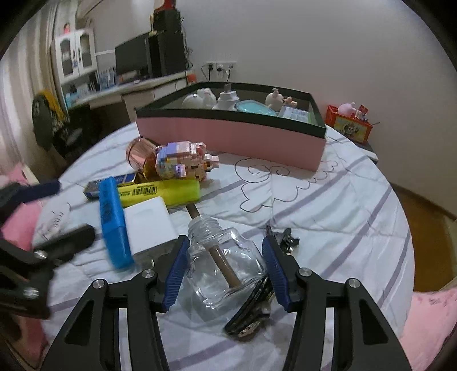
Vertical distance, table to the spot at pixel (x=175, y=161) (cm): 3.4
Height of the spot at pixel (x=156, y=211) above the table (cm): 1.7
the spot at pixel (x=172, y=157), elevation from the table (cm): 3.7
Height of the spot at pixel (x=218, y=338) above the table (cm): 0.0
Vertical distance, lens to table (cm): 12.1
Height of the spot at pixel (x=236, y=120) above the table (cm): 4.4
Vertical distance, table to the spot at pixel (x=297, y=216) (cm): 0.0
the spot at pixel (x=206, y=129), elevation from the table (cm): 2.8
